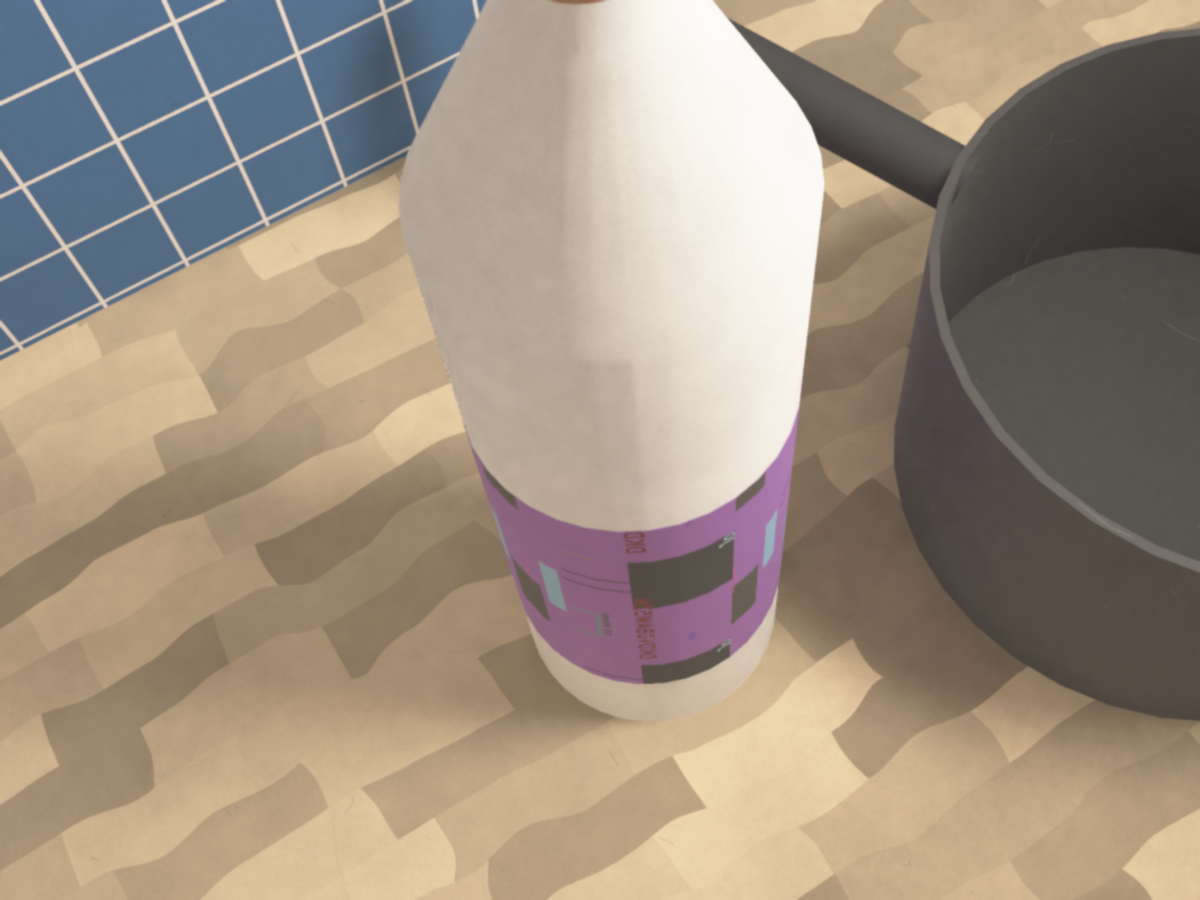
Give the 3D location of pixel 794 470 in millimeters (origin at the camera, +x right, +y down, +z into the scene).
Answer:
(72, 8, 507)

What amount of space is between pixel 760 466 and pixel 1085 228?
0.262m

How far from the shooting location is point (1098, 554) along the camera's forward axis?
0.377 metres

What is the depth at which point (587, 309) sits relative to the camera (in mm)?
255

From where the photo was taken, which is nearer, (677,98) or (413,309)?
(677,98)

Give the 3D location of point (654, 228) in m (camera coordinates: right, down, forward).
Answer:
(0.010, -0.040, 0.247)

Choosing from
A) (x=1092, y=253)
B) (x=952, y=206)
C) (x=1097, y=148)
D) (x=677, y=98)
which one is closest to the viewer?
(x=677, y=98)

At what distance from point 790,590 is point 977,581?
0.220 ft

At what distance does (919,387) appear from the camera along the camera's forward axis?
437mm

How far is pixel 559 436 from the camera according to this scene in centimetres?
29.2

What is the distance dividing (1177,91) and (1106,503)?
0.144 metres

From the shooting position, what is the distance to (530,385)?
276 millimetres

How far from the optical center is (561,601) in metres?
0.386

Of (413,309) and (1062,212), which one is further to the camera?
(413,309)

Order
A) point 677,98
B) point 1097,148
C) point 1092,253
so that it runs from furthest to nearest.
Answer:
point 1092,253, point 1097,148, point 677,98

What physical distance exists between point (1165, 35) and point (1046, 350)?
124 millimetres

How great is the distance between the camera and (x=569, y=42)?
22.7cm

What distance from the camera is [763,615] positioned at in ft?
1.420

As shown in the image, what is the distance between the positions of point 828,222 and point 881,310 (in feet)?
0.156

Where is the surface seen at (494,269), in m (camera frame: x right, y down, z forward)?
(-0.020, -0.034, 0.257)

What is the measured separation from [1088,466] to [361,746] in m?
0.278

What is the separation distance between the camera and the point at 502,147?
0.800 ft
